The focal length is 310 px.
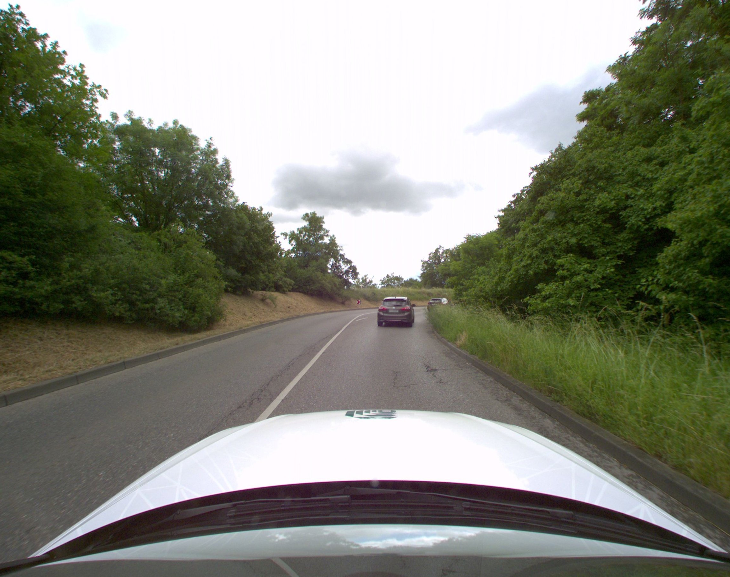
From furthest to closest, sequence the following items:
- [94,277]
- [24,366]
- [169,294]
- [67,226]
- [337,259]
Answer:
[337,259] → [169,294] → [94,277] → [67,226] → [24,366]

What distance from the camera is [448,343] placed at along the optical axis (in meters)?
9.23

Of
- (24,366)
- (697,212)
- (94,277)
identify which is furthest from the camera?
(94,277)

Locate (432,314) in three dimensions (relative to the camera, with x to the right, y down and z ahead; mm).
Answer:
(2975, 1149, 13702)

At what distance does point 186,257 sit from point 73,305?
4.13 meters

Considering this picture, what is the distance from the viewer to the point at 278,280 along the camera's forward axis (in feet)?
93.7

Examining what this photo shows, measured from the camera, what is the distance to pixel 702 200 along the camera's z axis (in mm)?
4237

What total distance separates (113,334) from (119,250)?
4245 millimetres

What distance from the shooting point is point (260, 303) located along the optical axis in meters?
21.7

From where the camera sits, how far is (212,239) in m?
21.6

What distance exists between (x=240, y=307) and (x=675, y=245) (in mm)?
18138

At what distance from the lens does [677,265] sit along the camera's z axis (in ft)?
17.1

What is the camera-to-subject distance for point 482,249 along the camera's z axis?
16.5 m

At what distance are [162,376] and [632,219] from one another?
10.4 meters

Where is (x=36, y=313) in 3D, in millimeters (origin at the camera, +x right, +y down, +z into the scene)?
(-8105, 625, 7657)

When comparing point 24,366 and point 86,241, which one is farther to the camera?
point 86,241

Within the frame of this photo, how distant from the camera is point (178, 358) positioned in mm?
7435

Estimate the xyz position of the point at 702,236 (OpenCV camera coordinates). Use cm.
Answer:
(482, -72, 440)

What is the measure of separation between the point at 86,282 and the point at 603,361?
11696mm

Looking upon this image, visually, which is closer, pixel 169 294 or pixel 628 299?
pixel 628 299

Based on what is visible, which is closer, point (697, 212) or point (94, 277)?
point (697, 212)

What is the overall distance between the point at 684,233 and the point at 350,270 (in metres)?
41.4

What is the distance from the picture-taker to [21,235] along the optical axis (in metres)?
6.65
